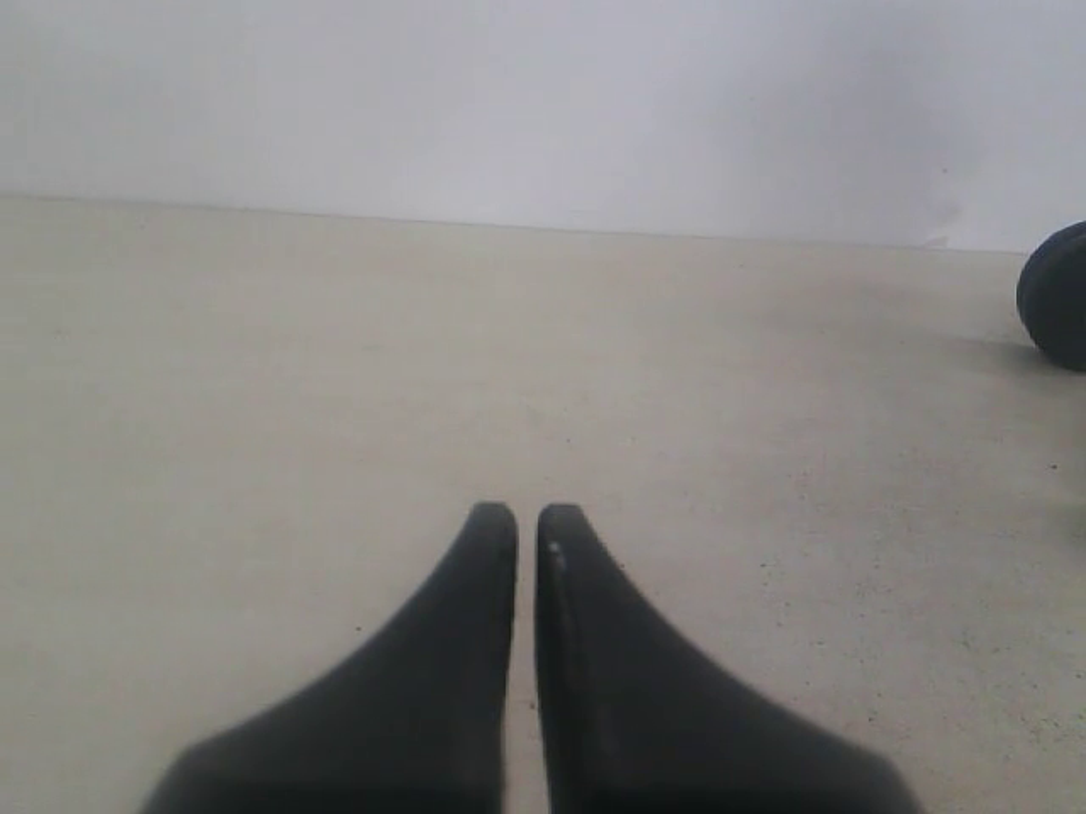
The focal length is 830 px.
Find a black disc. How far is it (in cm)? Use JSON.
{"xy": [1063, 294], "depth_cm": 45.0}
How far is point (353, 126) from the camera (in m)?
0.577
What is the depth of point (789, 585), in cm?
32.8
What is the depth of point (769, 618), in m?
0.313
